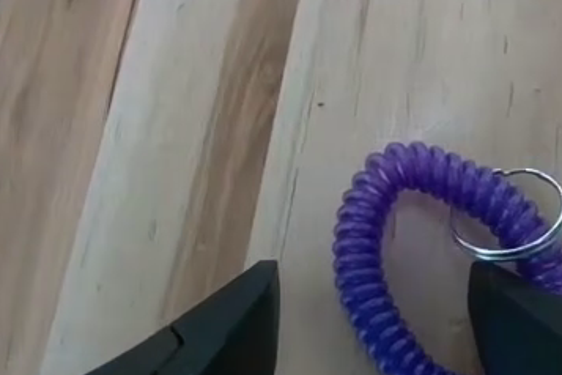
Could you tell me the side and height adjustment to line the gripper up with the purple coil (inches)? 0.2 inches to the right / 1.2 inches up
